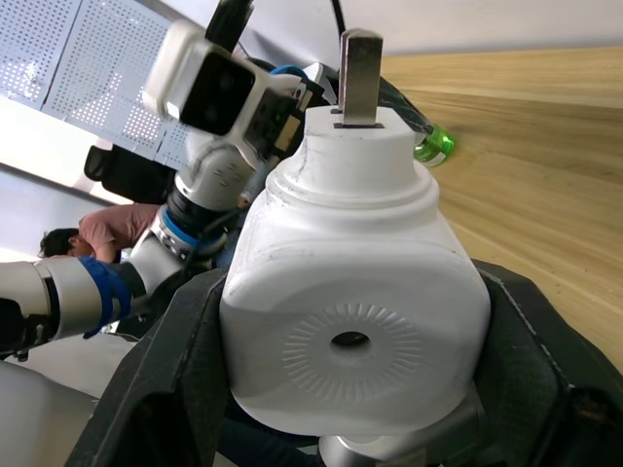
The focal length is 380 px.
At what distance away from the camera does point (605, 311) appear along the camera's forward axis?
0.256m

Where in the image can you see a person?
(86, 235)

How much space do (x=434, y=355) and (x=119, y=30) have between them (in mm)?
1347

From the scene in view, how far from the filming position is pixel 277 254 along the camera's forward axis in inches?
2.76

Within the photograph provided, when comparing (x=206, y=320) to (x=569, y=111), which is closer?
(x=206, y=320)

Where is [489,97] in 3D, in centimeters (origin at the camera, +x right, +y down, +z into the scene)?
(19.5, -15.1, 41.5)

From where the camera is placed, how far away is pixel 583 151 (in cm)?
30.8

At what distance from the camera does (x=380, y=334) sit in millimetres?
77

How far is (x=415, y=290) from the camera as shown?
7.2 cm

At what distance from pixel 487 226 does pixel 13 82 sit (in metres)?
1.354

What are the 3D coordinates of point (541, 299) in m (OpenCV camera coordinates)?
(0.044, 0.012, 0.072)

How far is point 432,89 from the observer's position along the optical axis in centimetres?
50.7

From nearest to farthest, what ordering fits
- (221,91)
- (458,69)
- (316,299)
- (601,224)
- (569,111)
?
(316,299) < (221,91) < (601,224) < (569,111) < (458,69)

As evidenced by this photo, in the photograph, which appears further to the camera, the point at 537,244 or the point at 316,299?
the point at 537,244

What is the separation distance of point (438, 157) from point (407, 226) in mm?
387

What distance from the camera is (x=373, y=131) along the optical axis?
73 mm

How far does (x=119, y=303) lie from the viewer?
0.321 meters
